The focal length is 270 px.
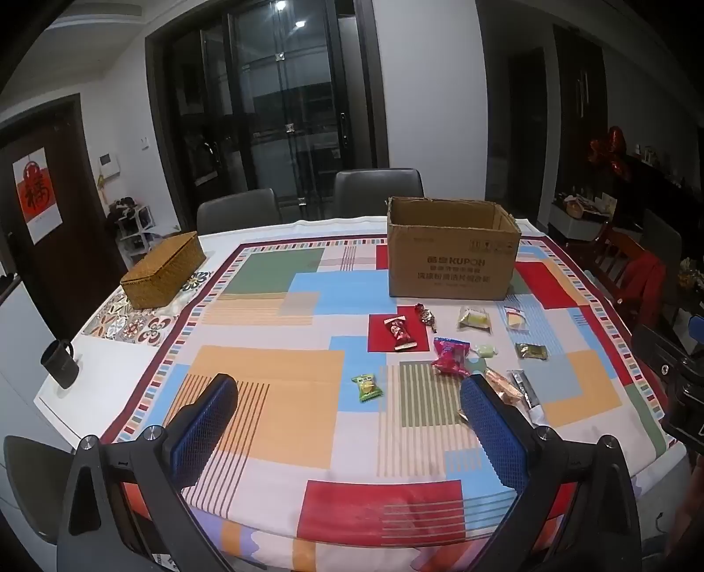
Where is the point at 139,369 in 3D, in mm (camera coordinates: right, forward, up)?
(-420, 411, -142)

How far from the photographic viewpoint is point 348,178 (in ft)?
3.504

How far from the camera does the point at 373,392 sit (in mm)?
345

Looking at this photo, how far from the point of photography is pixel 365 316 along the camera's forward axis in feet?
1.575

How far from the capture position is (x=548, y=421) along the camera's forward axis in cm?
26.5

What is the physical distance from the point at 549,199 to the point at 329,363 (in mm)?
2896

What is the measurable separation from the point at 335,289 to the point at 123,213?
2026 millimetres

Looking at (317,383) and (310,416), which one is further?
(317,383)

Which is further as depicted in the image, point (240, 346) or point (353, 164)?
point (353, 164)

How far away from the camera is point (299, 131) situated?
142.2 cm

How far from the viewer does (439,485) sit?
23.8cm

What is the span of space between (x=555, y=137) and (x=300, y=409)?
2.998 meters

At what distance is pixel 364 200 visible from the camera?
3.549 ft

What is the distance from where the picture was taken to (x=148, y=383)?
1.251 feet

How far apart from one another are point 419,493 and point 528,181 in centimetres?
346.9

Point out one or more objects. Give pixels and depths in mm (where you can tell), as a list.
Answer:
- small green packet (367, 387): 349 mm
- woven lidded basket (165, 269): 574 mm
- red packet (400, 333): 411 mm
- pink packet (451, 357): 348 mm
- open cardboard box (453, 255): 429 mm
- black mug (61, 363)

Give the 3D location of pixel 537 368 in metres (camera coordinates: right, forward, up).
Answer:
(0.294, 0.337, -0.107)

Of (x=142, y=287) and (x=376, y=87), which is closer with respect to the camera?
(x=142, y=287)
